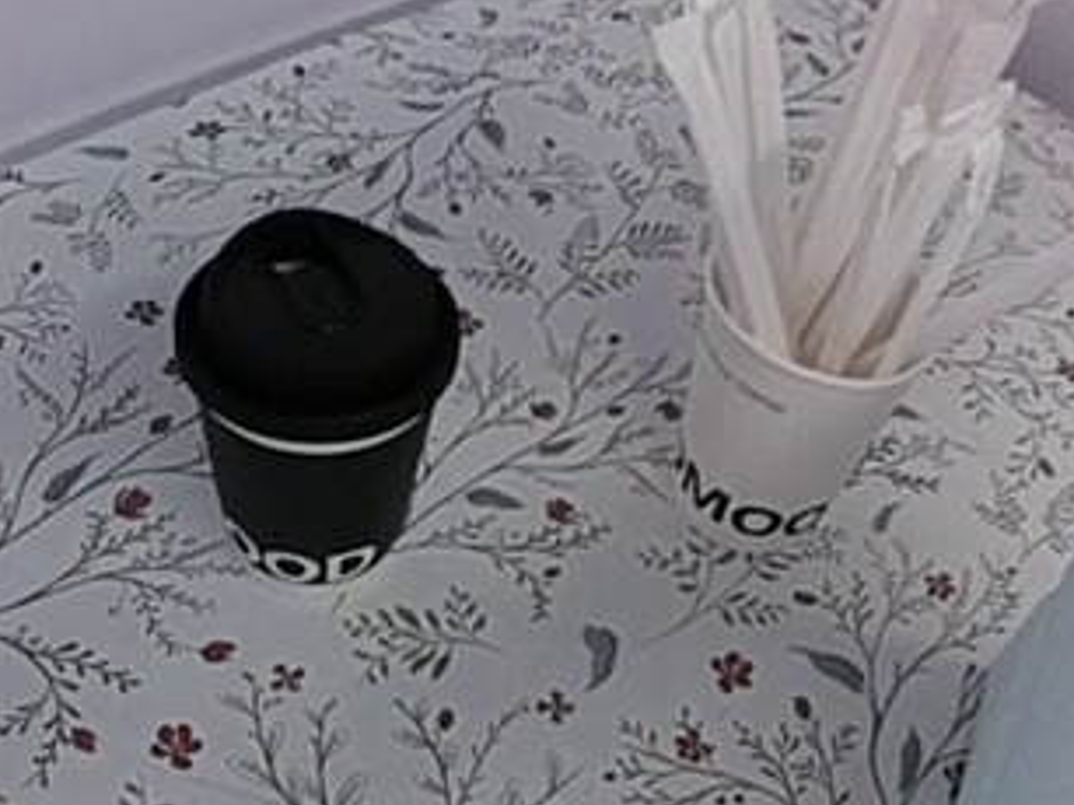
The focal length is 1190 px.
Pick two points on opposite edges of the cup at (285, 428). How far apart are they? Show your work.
Actual size ≈ 12.2 cm
Edge pixels: (245, 557), (352, 220)
Apparent size = √((352 − 245)² + (557 − 220)²) = 354 px
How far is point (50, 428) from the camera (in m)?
0.470
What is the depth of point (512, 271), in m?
0.562
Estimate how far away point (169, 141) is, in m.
0.621
